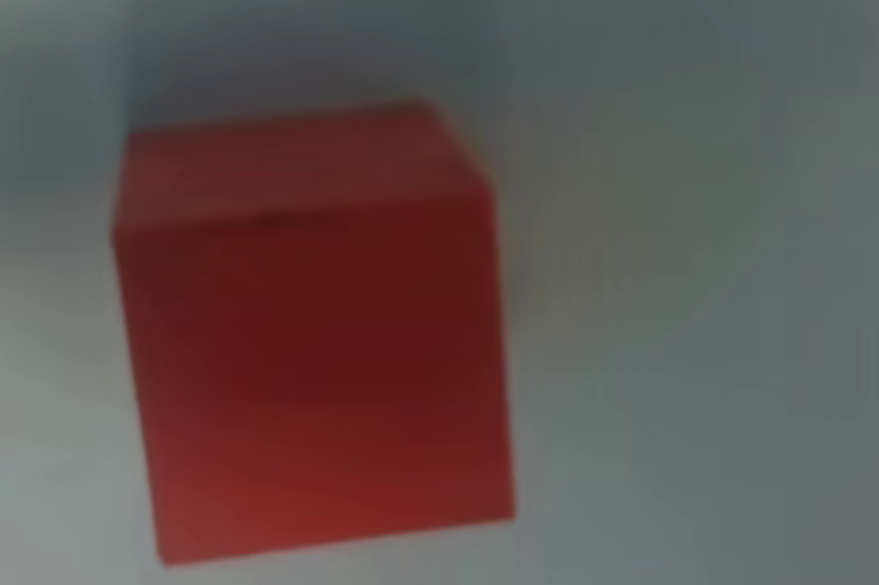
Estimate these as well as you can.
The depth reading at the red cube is 154 millimeters.
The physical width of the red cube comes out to 40 millimeters.
